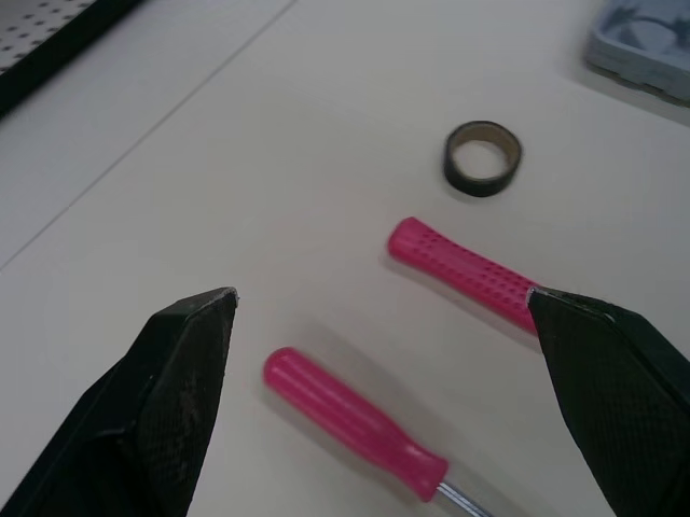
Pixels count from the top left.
**Question:** What's the distance from my viewpoint to the screwdriver at [352, 421]? Answer in a sentence.
**Answer:** Relative to the camera, the screwdriver at [352, 421] sits at a depth of 6.6 in.

**Question:** What's the distance from my viewpoint to the surface at [97, 17]? Answer in a sentence.
**Answer:** Relative to the camera, the surface at [97, 17] sits at a depth of 11.2 in.

**Question:** What's the distance from my viewpoint to the surface at [433, 288]? Answer in a sentence.
**Answer:** Relative to the camera, the surface at [433, 288] sits at a depth of 8.0 in.

**Question:** What's the distance from my viewpoint to the surface at [632, 318]? Answer in a sentence.
**Answer:** Relative to the camera, the surface at [632, 318] sits at a depth of 2.9 in.

**Question:** What's the distance from my viewpoint to the surface at [378, 477]? Answer in a sentence.
**Answer:** Relative to the camera, the surface at [378, 477] sits at a depth of 6.8 in.

**Question:** What's the distance from my viewpoint to the surface at [165, 387]? Answer in a sentence.
**Answer:** Relative to the camera, the surface at [165, 387] sits at a depth of 2.5 in.

**Question:** Depth to the surface at [590, 315], please. Answer in a sentence.
**Answer:** The surface at [590, 315] is at a depth of 3.1 in.

